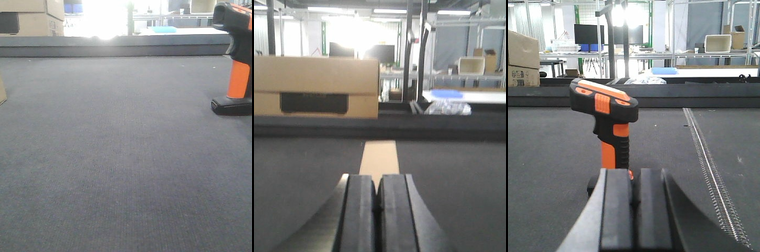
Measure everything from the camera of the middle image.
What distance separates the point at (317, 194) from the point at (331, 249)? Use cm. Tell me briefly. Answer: Roughly 55.1 cm in a straight line.
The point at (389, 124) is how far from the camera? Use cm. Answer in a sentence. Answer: The camera is 99.0 cm from the point at (389, 124).
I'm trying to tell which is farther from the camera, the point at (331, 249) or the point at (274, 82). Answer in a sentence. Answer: The point at (274, 82) lies farther out.
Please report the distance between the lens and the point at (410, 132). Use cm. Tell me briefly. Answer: Approximately 99.8 cm.
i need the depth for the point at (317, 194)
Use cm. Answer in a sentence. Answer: The camera is 59.7 cm from the point at (317, 194).
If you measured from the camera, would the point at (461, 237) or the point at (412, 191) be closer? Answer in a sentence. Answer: The point at (412, 191) is closer to the camera.
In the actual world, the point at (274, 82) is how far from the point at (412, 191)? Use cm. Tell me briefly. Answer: roughly 96.3 cm
